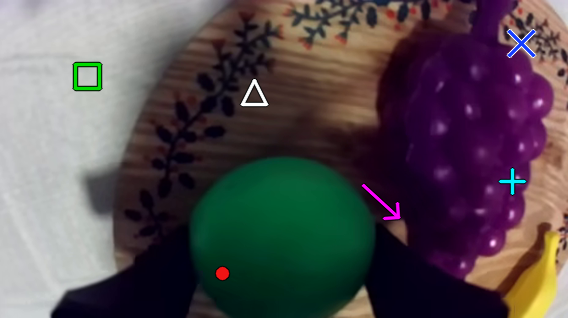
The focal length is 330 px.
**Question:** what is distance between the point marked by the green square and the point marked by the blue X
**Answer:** roughly 19.2 cm

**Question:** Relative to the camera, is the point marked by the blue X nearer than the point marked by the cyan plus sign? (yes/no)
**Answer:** No

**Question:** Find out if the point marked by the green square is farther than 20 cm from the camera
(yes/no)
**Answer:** No

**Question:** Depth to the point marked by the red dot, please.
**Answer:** 9.6 cm or so.

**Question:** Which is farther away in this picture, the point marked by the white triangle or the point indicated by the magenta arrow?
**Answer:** The point indicated by the magenta arrow lies farther out.

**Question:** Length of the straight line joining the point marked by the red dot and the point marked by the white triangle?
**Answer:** Roughly 6.3 cm.

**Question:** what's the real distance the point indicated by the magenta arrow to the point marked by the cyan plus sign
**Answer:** That's roughly 6.2 cm.

